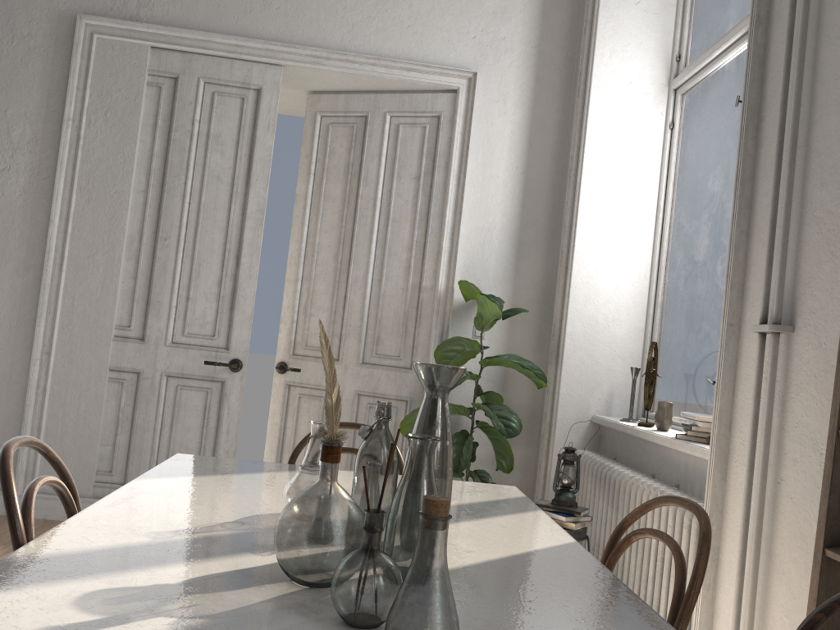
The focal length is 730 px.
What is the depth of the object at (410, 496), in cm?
131.0
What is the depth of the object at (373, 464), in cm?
141.8
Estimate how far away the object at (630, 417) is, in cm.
394.6
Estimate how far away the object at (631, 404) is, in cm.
382.5
